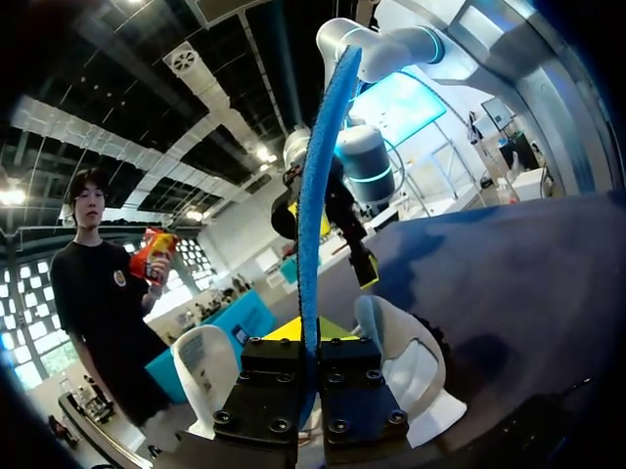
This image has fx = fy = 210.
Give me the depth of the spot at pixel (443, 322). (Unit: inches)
Around 7.6 inches.
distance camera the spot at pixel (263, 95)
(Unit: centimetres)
Around 496.6 centimetres.
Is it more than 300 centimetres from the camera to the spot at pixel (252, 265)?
Yes.
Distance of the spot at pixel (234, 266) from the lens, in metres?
Around 7.935 metres.
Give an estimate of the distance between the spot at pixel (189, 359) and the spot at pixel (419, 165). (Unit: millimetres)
Around 3780 millimetres.
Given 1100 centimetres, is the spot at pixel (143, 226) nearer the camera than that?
Yes.
